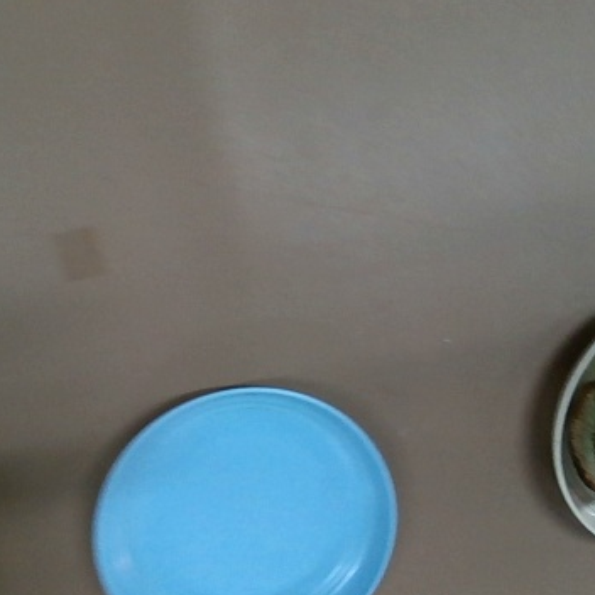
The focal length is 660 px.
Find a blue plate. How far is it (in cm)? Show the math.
Pixel: (247, 509)
Edge pixels: (95, 526), (394, 526)
Size in pixels = 394 − 95 = 299 px
Real size ≈ 20.2 cm
Distance = focal length × real size / size in pixels = 660 × 20.2 / 299 = 44.6 cm
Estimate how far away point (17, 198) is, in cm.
38.5
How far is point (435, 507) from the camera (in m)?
0.48
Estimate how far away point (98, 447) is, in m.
0.42
